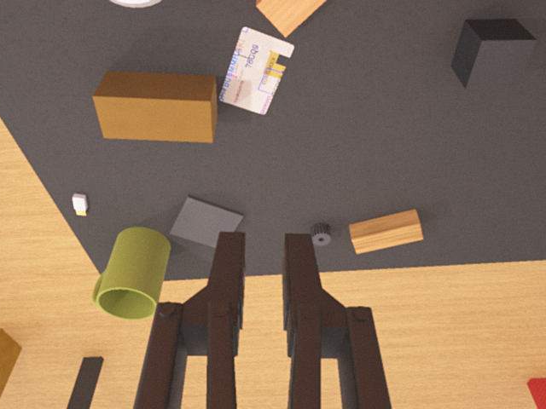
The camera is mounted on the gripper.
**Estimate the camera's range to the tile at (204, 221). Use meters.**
0.595

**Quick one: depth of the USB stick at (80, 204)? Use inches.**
22.4

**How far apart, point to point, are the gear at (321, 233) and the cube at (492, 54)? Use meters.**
0.302

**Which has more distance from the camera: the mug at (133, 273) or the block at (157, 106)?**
mug

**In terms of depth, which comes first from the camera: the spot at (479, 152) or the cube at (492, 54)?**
cube at (492, 54)

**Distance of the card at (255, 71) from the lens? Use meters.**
0.443

